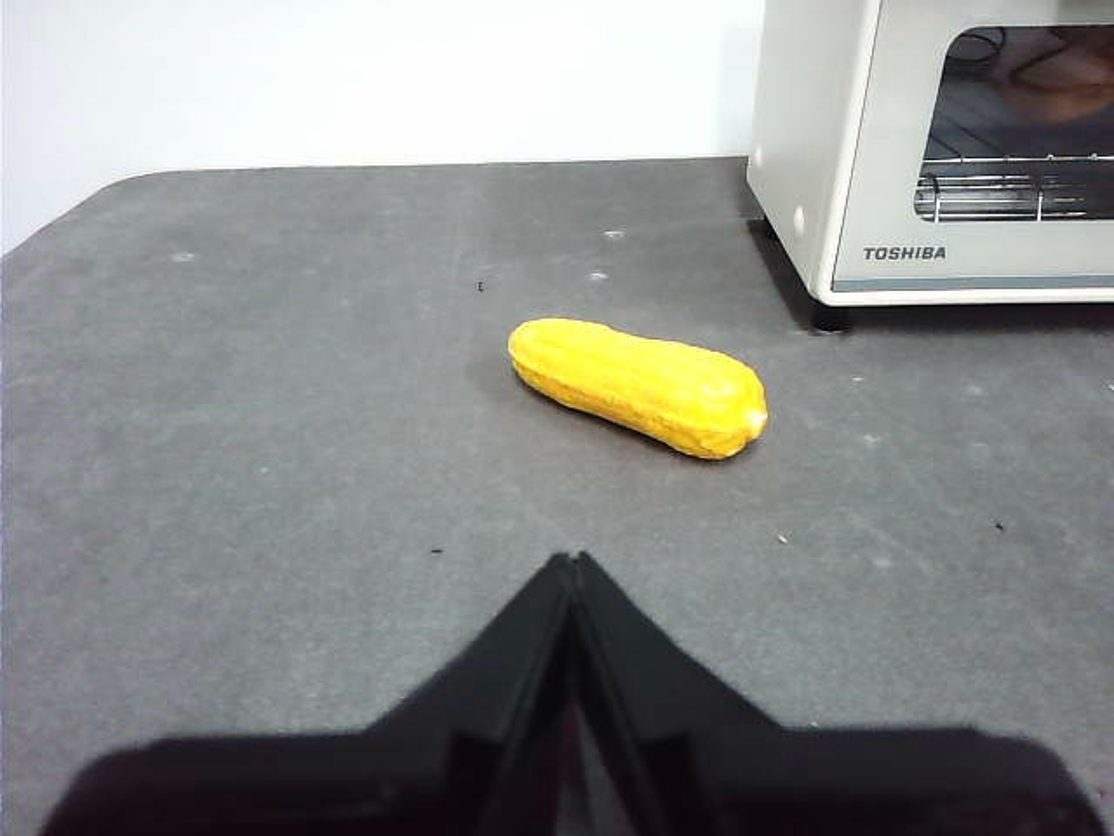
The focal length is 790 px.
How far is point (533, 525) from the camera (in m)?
0.315
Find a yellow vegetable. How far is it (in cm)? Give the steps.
Position in the image: (690, 396)
Edges: (625, 426), (648, 340)
Apparent size = √((648 − 625)² + (426 − 340)²) = 89 px
True size ≈ 4.0 cm
Distance from the camera = focal length × true size ÷ apparent size = 790 × 4.0 ÷ 89 = 35.5 cm
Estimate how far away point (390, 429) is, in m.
0.373
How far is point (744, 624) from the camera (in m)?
0.271
